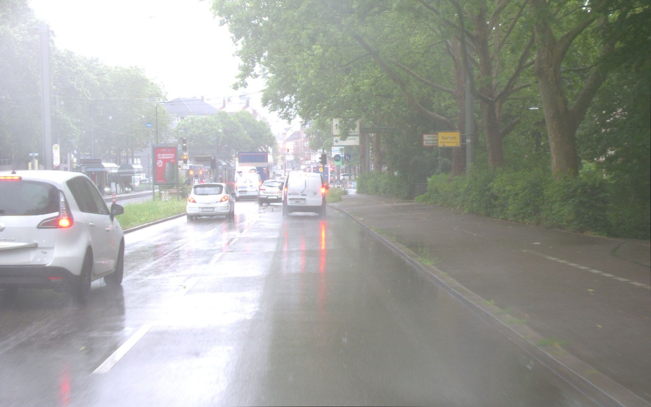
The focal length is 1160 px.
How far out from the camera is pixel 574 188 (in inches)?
1091

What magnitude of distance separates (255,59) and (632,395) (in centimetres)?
4068

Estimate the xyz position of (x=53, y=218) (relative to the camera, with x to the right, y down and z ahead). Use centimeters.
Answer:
(-310, 22, 1333)

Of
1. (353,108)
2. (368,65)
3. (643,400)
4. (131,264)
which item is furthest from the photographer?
(353,108)

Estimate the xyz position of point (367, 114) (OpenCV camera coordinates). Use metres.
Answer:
(2.49, -4.73, 65.45)

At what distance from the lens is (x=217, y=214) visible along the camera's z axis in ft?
144

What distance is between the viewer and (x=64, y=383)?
43.5ft

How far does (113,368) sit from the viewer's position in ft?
31.3

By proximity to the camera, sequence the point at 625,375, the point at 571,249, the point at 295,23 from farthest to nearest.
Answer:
the point at 295,23 → the point at 571,249 → the point at 625,375

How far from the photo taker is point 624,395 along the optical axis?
25.9 feet

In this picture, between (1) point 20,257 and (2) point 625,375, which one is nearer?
(2) point 625,375

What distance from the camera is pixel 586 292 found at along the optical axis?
48.4ft

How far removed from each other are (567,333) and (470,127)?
36155 mm

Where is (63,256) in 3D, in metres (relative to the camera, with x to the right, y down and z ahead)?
(-2.98, 0.65, 13.30)

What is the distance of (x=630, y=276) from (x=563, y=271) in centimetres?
136

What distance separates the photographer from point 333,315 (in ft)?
258

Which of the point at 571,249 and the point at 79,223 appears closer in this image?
the point at 79,223

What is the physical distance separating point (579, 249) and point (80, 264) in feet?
38.9

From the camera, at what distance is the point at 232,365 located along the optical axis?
980cm

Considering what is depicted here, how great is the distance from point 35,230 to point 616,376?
281 inches

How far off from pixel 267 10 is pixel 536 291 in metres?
26.2

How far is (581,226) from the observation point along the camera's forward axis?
27472mm
